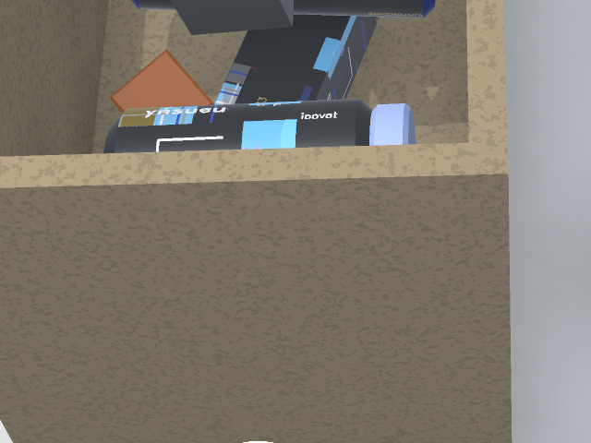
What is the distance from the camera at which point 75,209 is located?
0.587 m

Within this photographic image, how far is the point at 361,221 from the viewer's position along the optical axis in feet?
1.926

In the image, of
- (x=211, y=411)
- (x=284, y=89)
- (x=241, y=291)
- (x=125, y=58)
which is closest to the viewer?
(x=241, y=291)

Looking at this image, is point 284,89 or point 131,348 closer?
point 131,348

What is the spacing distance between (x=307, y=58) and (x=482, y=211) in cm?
24.6

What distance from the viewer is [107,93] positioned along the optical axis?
2.834ft

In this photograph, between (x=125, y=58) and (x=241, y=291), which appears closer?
(x=241, y=291)

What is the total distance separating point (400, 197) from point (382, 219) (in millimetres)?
14

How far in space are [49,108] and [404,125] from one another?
0.156 meters

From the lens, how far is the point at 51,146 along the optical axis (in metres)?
0.769

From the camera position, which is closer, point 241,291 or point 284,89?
point 241,291

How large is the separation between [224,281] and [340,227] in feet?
0.175

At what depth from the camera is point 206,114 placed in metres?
0.724

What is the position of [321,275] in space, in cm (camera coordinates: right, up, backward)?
(0.9, -1.8, -61.7)

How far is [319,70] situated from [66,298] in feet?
0.696

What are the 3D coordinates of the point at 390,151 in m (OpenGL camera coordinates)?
(0.029, 0.022, -0.569)

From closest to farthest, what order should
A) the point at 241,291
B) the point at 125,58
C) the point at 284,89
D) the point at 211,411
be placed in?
the point at 241,291, the point at 211,411, the point at 284,89, the point at 125,58

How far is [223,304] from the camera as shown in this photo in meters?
0.637

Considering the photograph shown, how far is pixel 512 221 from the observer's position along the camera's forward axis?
80.7cm

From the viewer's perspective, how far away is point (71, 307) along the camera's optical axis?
64.3cm

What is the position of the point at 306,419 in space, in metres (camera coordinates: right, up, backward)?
(0.004, -0.077, -0.714)

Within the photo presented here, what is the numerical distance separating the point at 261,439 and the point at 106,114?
20.1 cm

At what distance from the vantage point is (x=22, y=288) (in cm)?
63.2
